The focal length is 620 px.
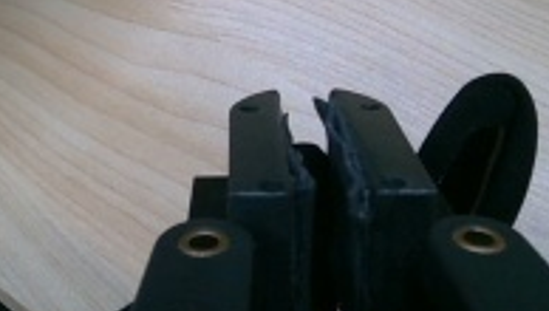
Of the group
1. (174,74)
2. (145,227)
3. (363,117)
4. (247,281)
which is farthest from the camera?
(174,74)

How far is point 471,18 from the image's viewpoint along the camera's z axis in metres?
0.219

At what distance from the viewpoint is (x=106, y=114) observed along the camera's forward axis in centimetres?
22.3

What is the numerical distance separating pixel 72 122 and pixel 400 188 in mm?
172

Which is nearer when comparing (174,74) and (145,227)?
(145,227)

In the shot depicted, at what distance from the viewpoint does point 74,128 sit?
0.728ft

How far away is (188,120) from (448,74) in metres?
0.092

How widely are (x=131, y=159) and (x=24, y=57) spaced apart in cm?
6.6

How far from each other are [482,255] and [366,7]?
0.561 feet

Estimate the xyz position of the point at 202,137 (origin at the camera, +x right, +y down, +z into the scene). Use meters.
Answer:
(-0.025, -0.007, 0.215)

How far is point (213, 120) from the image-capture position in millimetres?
216

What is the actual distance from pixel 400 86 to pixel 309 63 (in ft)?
0.108

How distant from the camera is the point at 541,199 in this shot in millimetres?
193

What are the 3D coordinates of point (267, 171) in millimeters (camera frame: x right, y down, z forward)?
(-1, 2, 82)

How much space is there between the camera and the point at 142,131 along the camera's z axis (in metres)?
0.218

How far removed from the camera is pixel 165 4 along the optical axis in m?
0.238

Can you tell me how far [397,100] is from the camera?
0.693ft

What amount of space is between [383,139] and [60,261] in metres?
0.149

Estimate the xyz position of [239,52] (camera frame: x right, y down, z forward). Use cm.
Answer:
(-1.3, -3.8, 22.6)

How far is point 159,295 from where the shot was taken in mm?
62

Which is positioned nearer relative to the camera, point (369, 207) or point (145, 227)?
point (369, 207)

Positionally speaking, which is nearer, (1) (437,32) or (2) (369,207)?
(2) (369,207)

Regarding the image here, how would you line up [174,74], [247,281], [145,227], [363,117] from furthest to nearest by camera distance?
[174,74]
[145,227]
[363,117]
[247,281]
